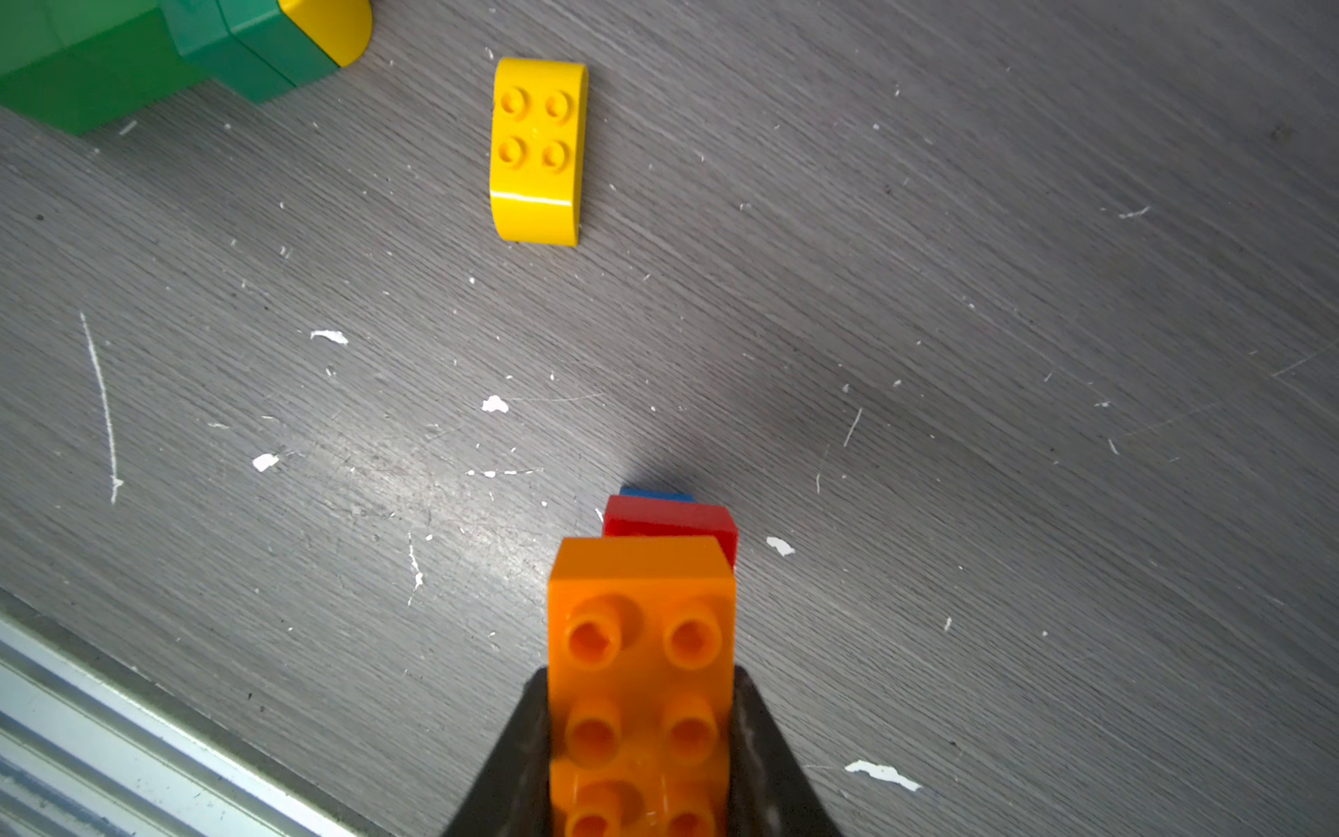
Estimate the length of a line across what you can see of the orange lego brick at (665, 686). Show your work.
True size ≈ 3.0 cm
Edges: (549, 686), (732, 686)
Size in the image = 732 − 549 = 183 px
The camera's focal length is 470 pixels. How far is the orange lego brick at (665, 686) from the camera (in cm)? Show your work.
Depth = focal length × true size / size in the image = 470 × 3.0 / 183 = 7.7 cm
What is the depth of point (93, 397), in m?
0.204
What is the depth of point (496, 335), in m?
0.197
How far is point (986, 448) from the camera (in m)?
0.196
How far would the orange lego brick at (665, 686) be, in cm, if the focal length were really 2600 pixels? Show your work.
Depth = focal length × true size / size in the image = 2600 × 3.0 / 183 = 42.6 cm
